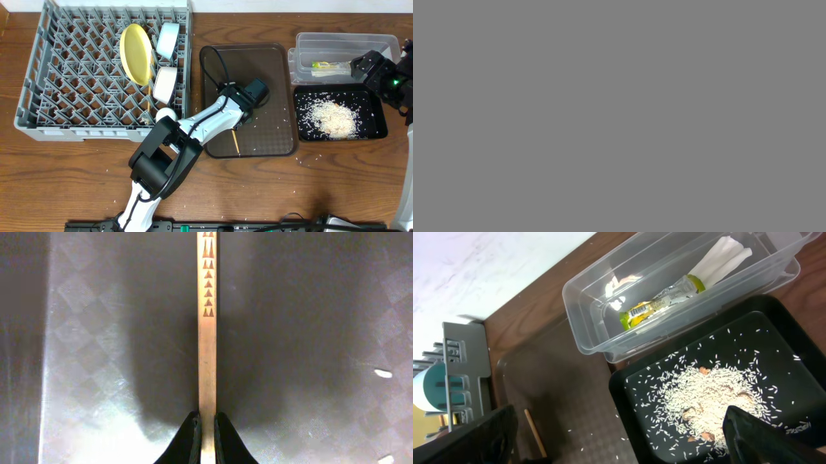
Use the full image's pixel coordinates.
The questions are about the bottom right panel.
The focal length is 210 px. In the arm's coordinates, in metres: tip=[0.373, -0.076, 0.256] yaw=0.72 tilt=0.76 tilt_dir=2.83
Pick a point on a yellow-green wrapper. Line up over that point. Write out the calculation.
Yellow-green wrapper: pixel (661, 299)
Where the gripper would land: (691, 399)
Error right in the picture: about -0.028 m
Error up in the picture: about 0.151 m
Picture right, in the arm's axes = (cos(yaw), sin(yaw)) = (cos(0.72), sin(0.72)) = (0.752, 0.659)
Picture up, in the arm's axes = (-sin(yaw), cos(yaw)) = (-0.659, 0.752)
Move = error right * picture right + error up * picture up = -0.028 * (0.752, 0.659) + 0.151 * (-0.659, 0.752) = (-0.121, 0.095) m
Target = tip + move = (0.373, -0.076) + (-0.121, 0.095) = (0.252, 0.019) m
Distance to move = sqrt((-0.121)^2 + 0.095^2) = 0.154 m
Already lined up (within 0.02 m)? 0.154 >= 0.02, so no
